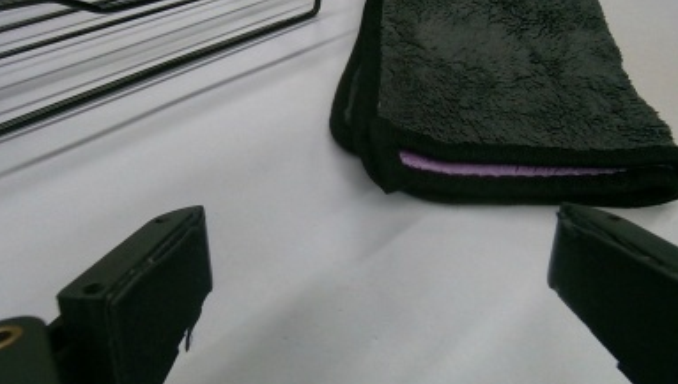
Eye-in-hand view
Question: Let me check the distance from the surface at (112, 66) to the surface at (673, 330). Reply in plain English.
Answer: 24.6 cm

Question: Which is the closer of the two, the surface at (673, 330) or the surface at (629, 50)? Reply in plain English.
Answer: The surface at (673, 330), I think.

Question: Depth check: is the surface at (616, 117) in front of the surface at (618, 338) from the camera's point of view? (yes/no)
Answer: no

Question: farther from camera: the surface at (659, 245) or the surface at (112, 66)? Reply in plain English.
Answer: I'd go with the surface at (112, 66).

